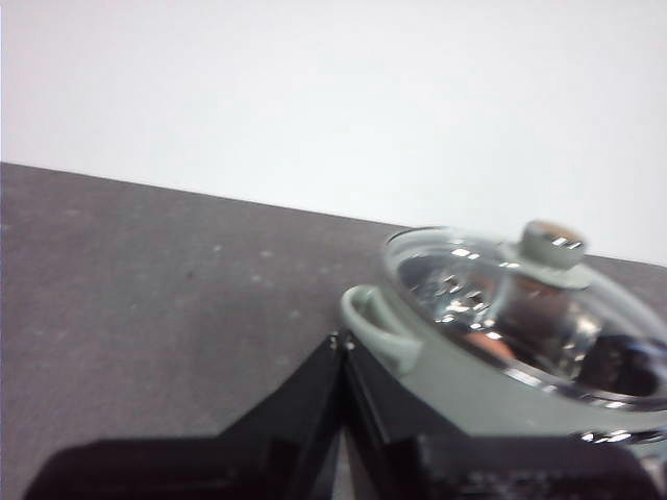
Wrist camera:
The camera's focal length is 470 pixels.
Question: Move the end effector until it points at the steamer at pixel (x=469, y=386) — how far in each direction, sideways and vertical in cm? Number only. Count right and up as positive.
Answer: [+7.8, -10.7]

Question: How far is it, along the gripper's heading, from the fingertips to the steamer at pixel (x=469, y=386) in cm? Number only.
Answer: 12.7

